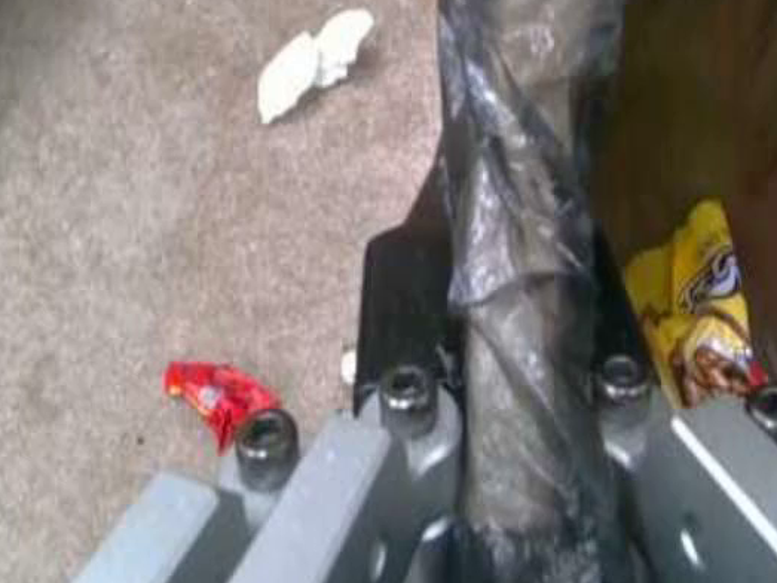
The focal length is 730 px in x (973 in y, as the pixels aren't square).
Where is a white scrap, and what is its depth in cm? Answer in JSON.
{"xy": [309, 61], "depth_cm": 64.3}
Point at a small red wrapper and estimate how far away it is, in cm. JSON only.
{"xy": [226, 396], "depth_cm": 51.1}
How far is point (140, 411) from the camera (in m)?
0.522
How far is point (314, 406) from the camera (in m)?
0.519
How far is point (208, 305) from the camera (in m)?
0.561
